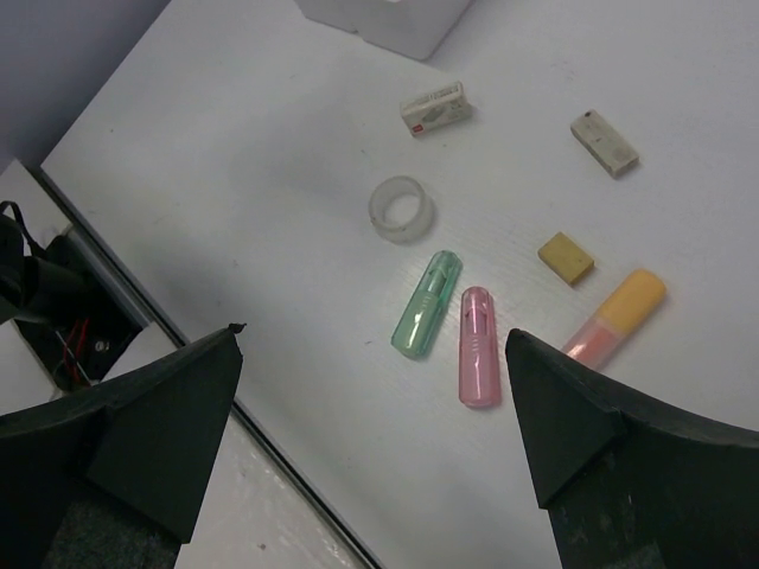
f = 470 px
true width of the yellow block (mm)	23
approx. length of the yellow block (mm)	34
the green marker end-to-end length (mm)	86
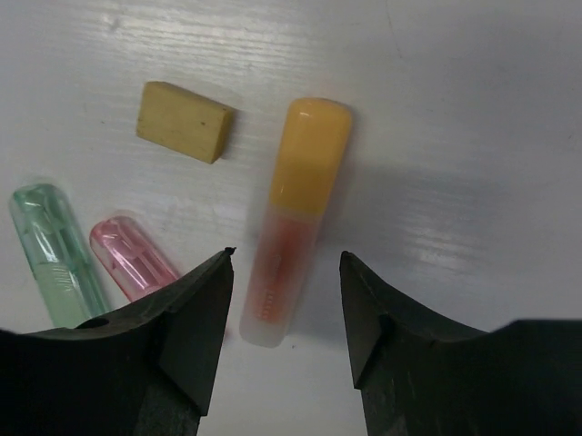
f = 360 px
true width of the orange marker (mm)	22
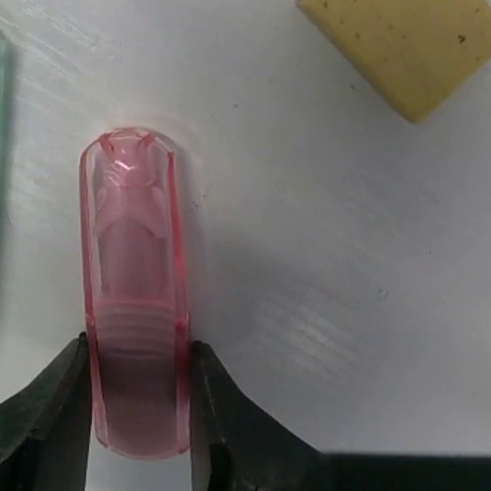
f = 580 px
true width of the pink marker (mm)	23
